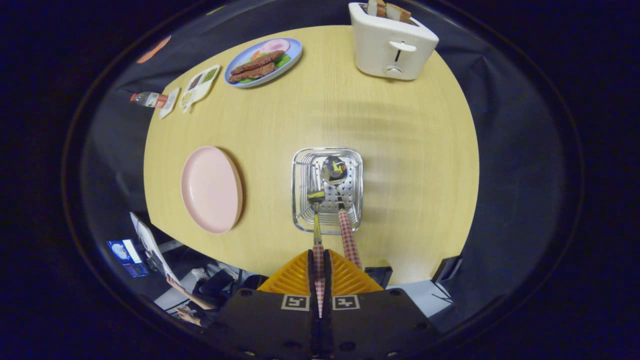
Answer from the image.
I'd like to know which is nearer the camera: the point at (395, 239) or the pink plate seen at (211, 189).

the point at (395, 239)

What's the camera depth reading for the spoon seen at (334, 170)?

9.4 inches

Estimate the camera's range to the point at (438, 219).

9.9 inches

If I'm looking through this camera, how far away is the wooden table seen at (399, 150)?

10.0 inches

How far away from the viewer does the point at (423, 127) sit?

9.5 inches

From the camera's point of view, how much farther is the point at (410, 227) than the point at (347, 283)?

7.0 inches

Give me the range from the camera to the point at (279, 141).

11.2 inches

